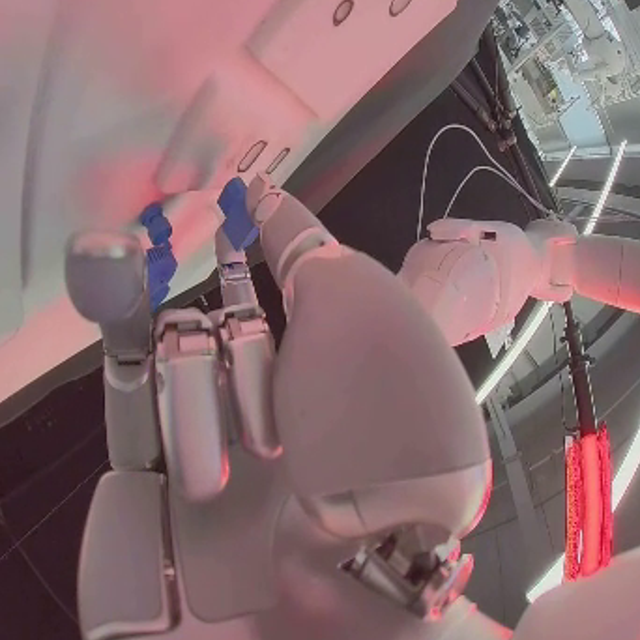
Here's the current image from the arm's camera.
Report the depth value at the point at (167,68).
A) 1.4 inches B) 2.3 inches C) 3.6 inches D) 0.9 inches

B

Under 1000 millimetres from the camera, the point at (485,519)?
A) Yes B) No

B

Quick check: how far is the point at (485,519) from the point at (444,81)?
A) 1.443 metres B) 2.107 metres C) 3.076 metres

C

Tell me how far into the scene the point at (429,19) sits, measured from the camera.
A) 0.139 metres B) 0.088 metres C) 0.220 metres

A

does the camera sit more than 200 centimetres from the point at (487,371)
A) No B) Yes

A

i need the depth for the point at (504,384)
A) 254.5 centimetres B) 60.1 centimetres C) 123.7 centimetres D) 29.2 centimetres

A

